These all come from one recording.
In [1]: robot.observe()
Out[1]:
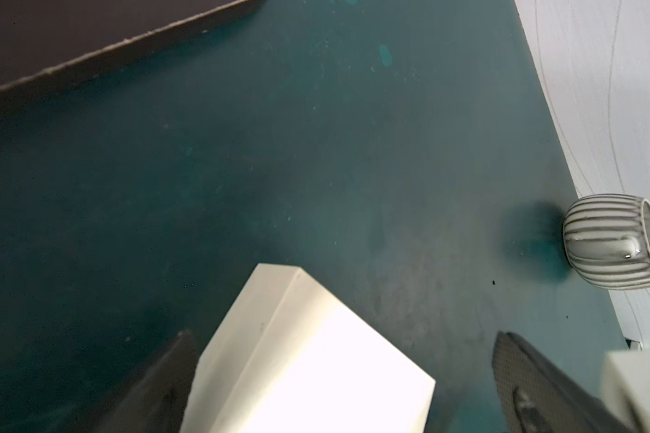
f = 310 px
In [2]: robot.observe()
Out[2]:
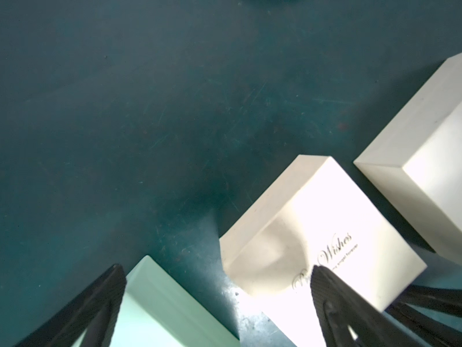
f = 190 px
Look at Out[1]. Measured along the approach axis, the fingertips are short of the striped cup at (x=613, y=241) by 7 inches.
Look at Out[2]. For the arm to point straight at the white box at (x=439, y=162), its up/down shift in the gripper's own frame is 2 inches up.
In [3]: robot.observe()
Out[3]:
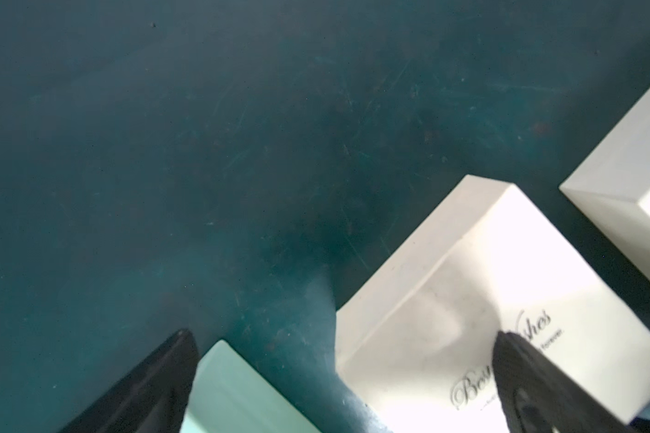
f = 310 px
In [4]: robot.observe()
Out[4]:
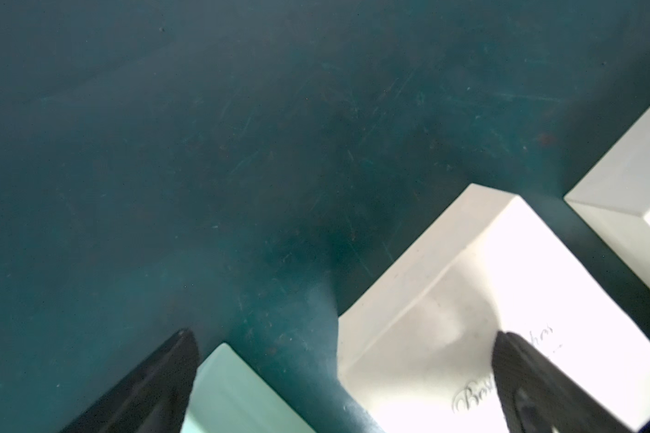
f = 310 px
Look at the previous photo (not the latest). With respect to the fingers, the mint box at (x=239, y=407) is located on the left.
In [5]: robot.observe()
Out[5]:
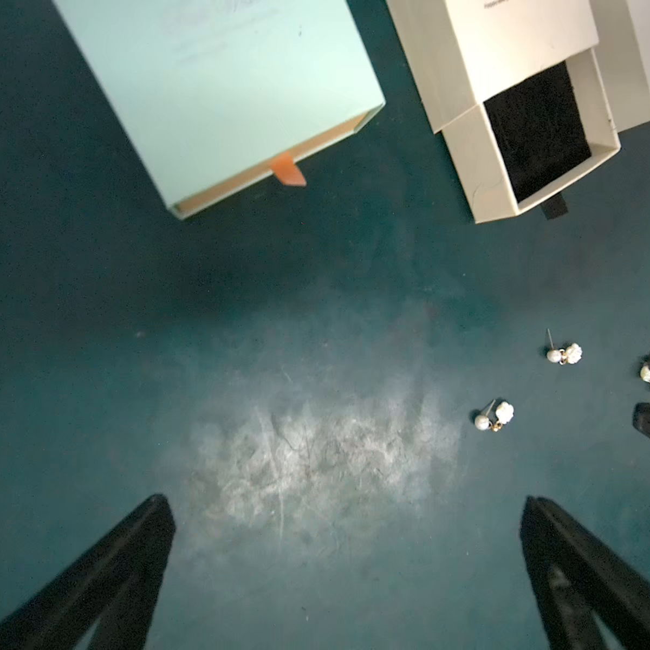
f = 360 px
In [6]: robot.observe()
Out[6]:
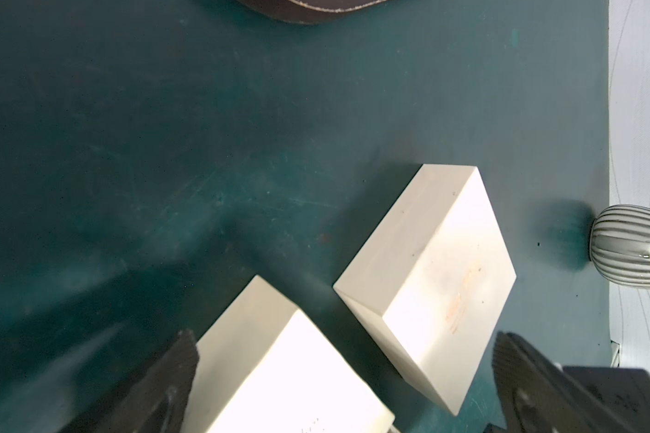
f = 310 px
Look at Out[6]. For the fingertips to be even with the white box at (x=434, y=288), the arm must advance 2 inches.
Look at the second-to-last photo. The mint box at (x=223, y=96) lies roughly 5 inches from the fingertips.
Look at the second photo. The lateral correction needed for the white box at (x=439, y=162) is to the right.
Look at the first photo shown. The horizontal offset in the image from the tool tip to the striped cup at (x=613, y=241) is 10 inches right.
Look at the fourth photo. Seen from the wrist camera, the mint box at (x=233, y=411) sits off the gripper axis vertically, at 1 inch down.
